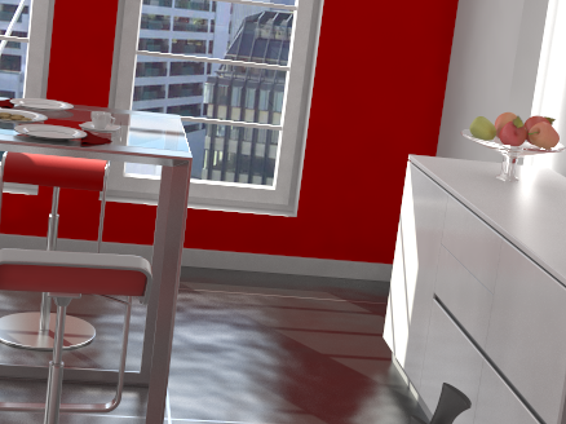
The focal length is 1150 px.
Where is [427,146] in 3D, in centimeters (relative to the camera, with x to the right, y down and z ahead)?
(75, -34, 590)

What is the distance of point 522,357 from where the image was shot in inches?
129

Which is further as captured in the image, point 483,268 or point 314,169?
point 314,169

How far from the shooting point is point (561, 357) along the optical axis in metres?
3.01

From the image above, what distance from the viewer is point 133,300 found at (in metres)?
5.23

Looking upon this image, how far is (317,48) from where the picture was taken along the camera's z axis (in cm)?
571

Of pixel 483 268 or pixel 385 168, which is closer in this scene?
pixel 483 268

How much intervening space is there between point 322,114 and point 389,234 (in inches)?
29.0

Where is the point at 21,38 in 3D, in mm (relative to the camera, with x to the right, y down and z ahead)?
(-1281, -853, 5609)

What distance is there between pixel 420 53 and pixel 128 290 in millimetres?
3242

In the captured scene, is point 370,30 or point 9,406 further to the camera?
point 370,30

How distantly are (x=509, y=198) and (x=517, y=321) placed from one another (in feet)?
2.50

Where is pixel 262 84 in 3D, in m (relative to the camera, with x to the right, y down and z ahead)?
(-0.10, -0.65, 5.83)

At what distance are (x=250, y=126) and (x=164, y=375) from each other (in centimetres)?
252

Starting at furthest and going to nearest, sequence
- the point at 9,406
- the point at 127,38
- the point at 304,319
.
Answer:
1. the point at 127,38
2. the point at 304,319
3. the point at 9,406

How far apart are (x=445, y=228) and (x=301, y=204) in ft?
6.07

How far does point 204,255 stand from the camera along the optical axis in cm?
585

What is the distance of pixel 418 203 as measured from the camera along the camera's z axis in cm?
447

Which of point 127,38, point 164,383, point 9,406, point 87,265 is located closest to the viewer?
point 87,265

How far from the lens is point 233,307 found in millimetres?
5305

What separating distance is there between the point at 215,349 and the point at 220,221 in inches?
48.2

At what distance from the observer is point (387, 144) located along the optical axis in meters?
5.87

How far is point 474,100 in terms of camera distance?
536 centimetres
